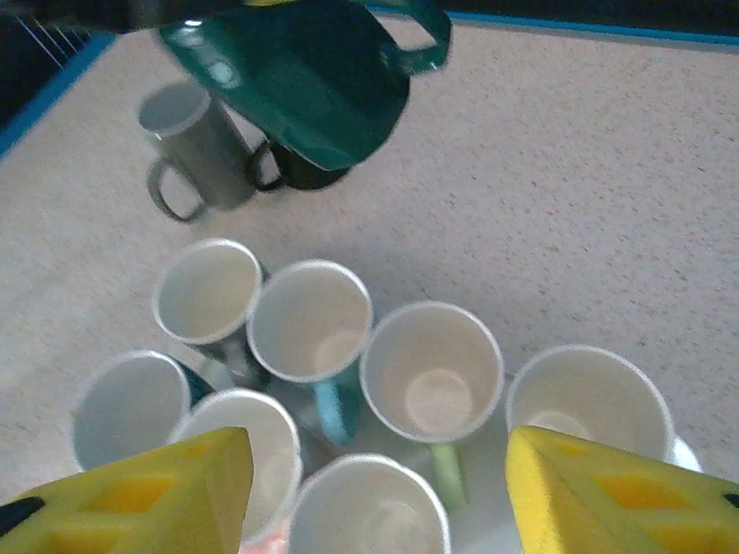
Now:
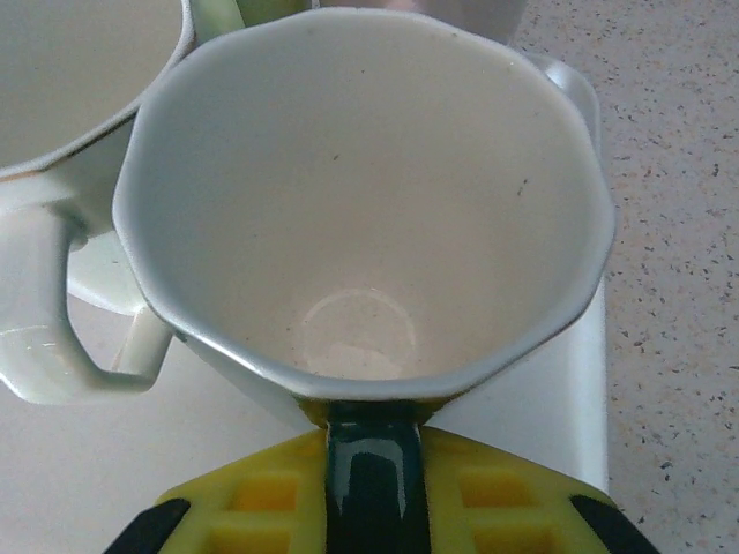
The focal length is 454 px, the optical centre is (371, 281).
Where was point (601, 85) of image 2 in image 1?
[713, 448]
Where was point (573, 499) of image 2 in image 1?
on the gripper
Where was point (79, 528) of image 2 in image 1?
out of view
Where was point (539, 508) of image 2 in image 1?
on the gripper
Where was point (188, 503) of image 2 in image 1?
on the gripper
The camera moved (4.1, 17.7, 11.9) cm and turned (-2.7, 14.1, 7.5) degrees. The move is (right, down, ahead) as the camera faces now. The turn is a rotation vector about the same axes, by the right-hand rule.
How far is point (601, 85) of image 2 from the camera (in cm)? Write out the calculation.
Match in image 1: (713, 448)
Lens distortion: small
With the camera's turn undone = (713, 448) rotated by (2.7, -14.1, -7.5) degrees = (574, 371)
Shift in y = 371 − 85 = 286 px
Pixels from centre = 371 − 281 = 90 px
Depth = (focal length × move down − pixels from centre × move ahead) / shift = (454 × 17.7 − 90 × 11.9) / 286 = (8035.8 − 1071) / 286 = 6964.8 / 286 = 24.4 cm
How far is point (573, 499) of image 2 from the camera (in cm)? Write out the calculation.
Match in image 1: it moves with the camera, so can't triangulate
Depth by eye ≈ 6.2 cm
